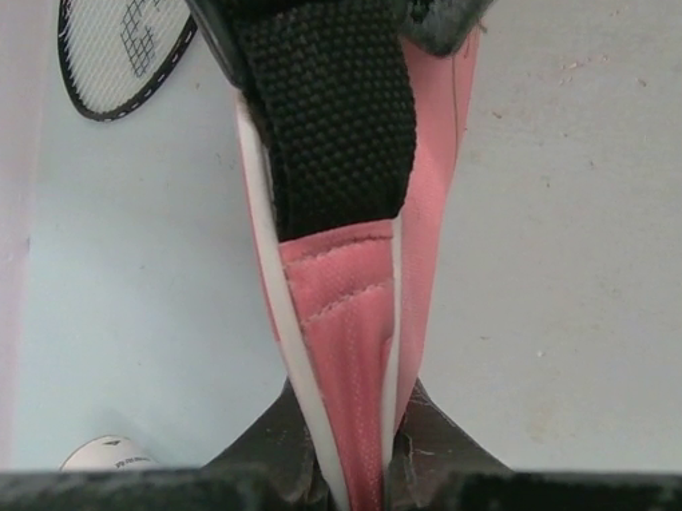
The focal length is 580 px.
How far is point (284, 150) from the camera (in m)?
0.07
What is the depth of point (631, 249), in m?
0.23
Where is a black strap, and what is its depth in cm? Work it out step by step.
Location: (313, 26)
Edges: (252, 106), (401, 52)
Apparent size = sqrt((401 - 252)**2 + (106 - 52)**2) = 158 px
True size ~ 2.0 cm
Distance from the camera = focal length * true size / apparent size = 580 * 2.0 / 158 = 7.3 cm
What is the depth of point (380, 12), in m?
0.07
